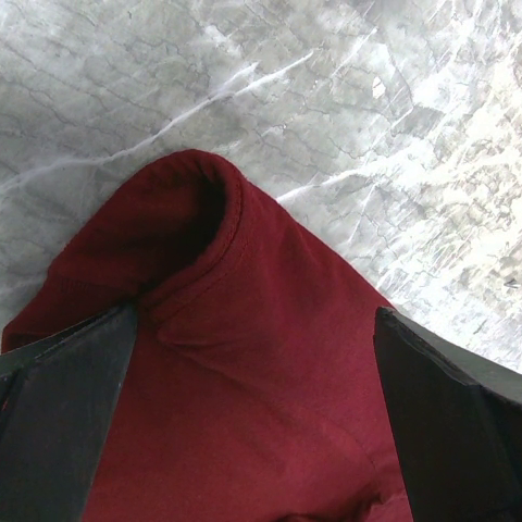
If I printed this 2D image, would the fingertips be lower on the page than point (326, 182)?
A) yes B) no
A) yes

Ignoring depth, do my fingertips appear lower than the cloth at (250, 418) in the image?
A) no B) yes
A) no

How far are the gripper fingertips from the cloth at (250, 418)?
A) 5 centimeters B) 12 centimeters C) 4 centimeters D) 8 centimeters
D) 8 centimeters

